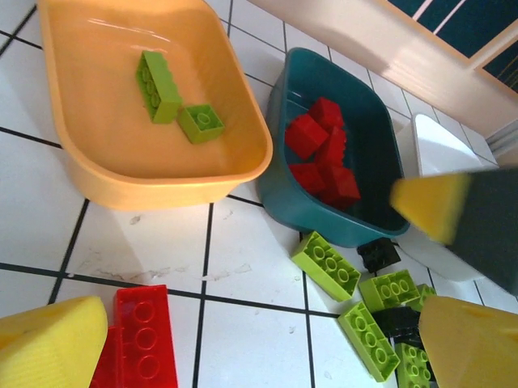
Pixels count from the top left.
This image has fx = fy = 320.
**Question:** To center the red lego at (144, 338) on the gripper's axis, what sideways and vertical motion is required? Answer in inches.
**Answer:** left: 2.8 inches, down: 3.7 inches

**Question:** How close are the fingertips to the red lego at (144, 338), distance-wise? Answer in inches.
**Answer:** 5.3 inches

